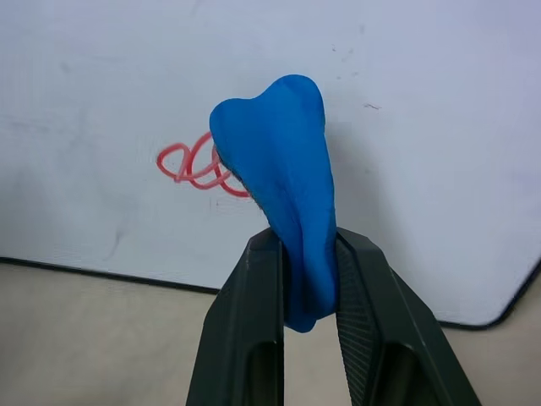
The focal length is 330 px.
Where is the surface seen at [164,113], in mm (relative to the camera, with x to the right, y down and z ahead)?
(-43, -38, 141)

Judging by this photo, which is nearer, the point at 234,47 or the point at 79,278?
the point at 234,47

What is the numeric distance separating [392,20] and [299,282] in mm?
96

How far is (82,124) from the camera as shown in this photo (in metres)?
0.147

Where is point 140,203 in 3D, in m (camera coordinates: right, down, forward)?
(-0.063, 0.000, 0.168)

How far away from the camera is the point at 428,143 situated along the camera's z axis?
13.5cm

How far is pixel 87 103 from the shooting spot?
14.2 cm

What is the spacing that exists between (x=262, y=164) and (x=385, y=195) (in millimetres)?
76

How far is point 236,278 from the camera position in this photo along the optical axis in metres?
0.071

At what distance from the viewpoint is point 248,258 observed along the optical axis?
0.247 ft

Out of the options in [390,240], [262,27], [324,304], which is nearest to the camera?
[324,304]

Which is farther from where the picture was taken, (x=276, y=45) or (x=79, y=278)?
(x=79, y=278)

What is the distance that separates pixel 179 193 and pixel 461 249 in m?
0.139

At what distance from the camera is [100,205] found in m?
0.172

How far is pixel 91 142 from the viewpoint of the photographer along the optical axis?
152 mm

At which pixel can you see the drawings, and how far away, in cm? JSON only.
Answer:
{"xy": [199, 166], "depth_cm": 15.4}

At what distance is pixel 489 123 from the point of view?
128mm

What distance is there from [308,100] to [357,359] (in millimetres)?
71
